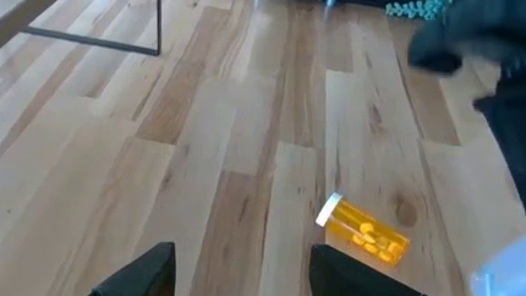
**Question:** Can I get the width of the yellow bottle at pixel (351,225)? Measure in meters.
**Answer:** 0.024 meters

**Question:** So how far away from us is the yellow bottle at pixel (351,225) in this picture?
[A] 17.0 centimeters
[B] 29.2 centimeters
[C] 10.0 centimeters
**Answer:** [B]

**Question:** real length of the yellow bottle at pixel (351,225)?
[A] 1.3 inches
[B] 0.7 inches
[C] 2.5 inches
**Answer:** [C]

